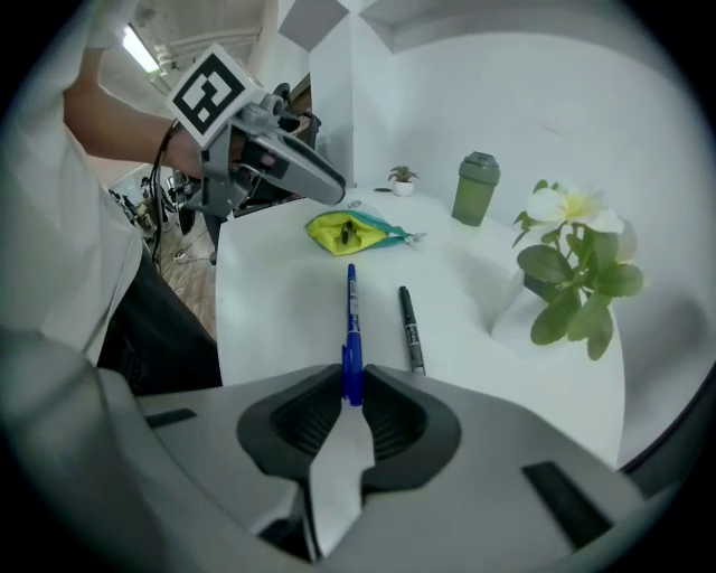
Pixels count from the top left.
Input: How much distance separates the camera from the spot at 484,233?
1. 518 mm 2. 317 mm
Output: 2
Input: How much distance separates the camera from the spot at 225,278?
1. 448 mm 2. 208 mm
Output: 2
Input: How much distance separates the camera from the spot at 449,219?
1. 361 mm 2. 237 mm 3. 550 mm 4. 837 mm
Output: 1
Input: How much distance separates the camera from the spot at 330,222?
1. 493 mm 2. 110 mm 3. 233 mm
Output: 3
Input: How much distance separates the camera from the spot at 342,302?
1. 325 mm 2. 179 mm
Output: 2
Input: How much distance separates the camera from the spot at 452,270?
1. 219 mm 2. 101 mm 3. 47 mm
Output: 1
